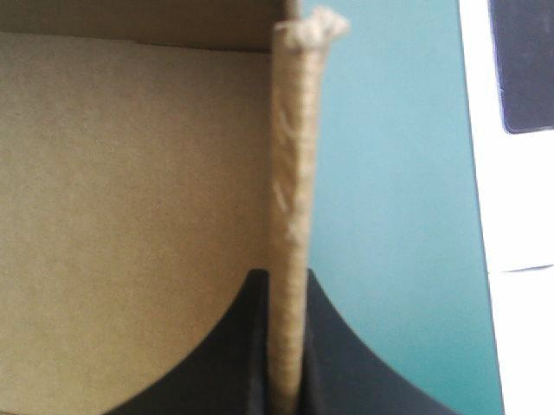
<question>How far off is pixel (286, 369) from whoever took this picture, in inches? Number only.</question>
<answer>3.3</answer>
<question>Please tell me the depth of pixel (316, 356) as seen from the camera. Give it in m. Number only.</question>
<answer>0.077</answer>
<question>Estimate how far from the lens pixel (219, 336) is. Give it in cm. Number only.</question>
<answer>8.3</answer>
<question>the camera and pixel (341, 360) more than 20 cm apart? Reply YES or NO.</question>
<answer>NO.</answer>
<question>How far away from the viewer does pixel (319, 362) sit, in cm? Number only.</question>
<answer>7.4</answer>
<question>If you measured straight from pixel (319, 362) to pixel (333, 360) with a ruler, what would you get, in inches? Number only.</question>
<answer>0.1</answer>
